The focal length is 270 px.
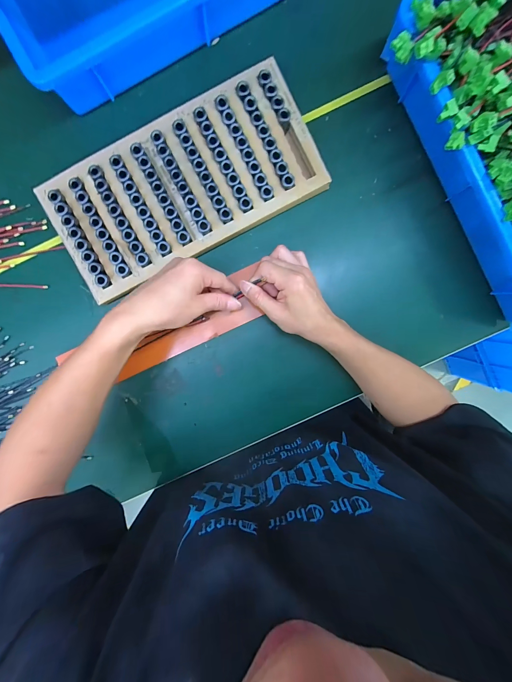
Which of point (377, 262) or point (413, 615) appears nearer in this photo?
point (413, 615)

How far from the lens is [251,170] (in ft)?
1.172

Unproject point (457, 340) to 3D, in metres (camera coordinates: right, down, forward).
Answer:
(0.300, -0.001, 0.407)

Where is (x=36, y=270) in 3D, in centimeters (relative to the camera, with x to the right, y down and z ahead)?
(-31.5, -10.1, 39.1)

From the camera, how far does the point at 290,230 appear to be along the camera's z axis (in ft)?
1.317

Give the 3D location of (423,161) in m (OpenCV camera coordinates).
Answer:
(0.230, -0.247, 0.376)

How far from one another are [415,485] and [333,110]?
1.548 feet

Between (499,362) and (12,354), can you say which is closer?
(12,354)

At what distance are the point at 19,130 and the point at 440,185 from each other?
1.924ft

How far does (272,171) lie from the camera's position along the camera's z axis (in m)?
0.357

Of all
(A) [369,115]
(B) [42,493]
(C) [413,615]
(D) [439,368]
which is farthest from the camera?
(D) [439,368]

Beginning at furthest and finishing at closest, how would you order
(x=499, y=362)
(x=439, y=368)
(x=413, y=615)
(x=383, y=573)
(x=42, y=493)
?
1. (x=439, y=368)
2. (x=499, y=362)
3. (x=42, y=493)
4. (x=383, y=573)
5. (x=413, y=615)

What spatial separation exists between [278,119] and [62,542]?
1.731 ft

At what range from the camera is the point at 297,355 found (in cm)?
41.1

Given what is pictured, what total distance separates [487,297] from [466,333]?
55 millimetres

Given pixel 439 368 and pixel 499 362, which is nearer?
pixel 499 362

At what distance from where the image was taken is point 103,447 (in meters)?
0.413

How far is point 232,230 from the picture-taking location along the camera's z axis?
37.0cm

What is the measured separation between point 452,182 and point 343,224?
13.7cm

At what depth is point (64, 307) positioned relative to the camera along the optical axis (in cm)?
39.9

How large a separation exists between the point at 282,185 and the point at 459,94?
0.207 meters

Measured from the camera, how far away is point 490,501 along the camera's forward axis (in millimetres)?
226

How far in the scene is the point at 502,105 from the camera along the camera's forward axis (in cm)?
28.9
